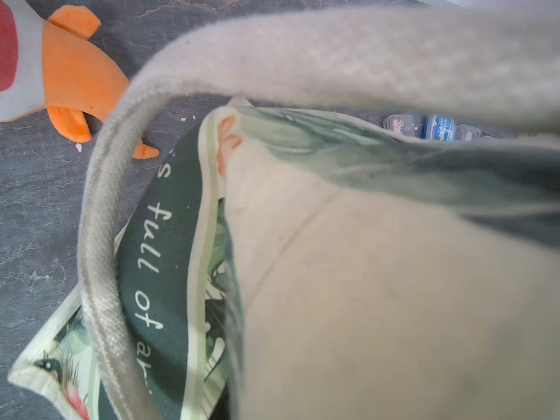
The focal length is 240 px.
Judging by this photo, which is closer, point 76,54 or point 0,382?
point 76,54

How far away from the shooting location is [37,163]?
0.26 metres

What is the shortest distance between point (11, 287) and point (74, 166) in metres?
0.15

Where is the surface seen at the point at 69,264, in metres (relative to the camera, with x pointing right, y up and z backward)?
(-0.254, -0.062, -0.263)

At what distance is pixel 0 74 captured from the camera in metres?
0.19

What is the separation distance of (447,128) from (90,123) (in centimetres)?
50.6

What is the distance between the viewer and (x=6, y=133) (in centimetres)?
24.7

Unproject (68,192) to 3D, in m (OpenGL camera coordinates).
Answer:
(-0.259, 0.020, -0.264)

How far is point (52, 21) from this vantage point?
0.21m

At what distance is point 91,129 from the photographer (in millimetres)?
270

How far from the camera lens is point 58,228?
0.856 feet

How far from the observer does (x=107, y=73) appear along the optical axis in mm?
234

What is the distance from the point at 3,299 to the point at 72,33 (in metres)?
0.29

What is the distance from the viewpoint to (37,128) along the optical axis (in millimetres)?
256

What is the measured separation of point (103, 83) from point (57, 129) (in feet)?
0.25

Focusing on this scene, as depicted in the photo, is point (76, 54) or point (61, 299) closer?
point (76, 54)

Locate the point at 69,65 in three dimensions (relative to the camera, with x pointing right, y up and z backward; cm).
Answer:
(-21.1, 13.5, -21.2)

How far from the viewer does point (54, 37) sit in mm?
205

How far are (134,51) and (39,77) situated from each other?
11.9 centimetres

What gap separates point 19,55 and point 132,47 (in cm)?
12.6
